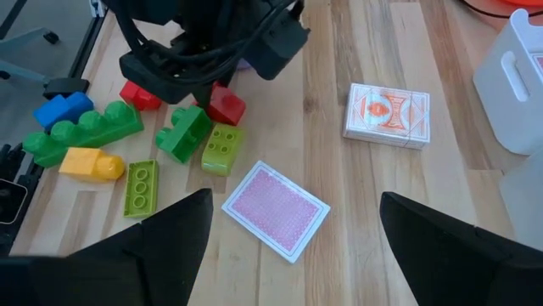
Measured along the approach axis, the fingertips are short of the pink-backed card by 147 mm.
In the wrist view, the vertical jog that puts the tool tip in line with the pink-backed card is 94 mm down.
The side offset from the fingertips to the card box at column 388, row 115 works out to 122 mm right.
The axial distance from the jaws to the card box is 214 mm.
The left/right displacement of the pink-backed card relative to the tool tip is 6 mm left.
